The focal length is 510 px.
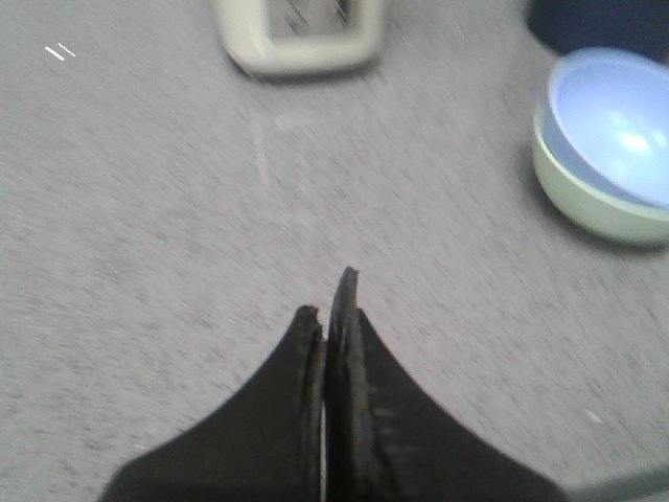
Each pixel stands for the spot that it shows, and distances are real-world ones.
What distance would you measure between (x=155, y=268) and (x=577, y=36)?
17.78 inches

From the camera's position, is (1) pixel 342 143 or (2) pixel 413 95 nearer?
(1) pixel 342 143

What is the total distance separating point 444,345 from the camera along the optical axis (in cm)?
31.5

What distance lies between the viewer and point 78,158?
1.344 feet

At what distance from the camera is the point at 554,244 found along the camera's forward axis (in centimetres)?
37.2

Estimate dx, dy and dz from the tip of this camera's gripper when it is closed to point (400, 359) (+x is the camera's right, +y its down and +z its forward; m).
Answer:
(0.040, 0.044, 0.192)

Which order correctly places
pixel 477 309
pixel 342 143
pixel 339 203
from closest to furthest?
pixel 477 309 → pixel 339 203 → pixel 342 143

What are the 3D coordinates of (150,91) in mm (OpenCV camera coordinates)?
(-168, -126, 471)

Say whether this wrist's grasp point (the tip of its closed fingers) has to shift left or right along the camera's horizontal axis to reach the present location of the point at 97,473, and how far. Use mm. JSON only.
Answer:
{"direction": "left", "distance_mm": 118}

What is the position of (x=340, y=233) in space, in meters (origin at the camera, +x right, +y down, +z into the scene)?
(0.004, 0.003, 0.369)

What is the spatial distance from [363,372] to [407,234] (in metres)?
0.292

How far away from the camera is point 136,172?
0.402m

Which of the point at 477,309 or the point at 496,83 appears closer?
the point at 477,309

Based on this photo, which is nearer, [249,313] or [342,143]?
[249,313]

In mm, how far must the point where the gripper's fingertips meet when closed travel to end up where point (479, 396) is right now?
206

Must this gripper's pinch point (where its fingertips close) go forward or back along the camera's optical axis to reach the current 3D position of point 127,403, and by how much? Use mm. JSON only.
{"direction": "forward", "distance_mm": 168}

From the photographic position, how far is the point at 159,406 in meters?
0.284

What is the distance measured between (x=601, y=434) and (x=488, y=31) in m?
0.430

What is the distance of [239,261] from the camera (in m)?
0.350

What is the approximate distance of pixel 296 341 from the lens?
0.093 meters

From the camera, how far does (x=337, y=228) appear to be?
372 mm

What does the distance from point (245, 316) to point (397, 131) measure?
0.712 feet

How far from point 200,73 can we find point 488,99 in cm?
27.3

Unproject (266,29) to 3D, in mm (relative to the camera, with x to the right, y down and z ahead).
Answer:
(-57, -166, 431)

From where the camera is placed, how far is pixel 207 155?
1.374 feet

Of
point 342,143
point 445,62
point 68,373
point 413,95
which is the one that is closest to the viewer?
point 68,373

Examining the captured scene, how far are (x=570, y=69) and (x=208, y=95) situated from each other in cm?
30.1
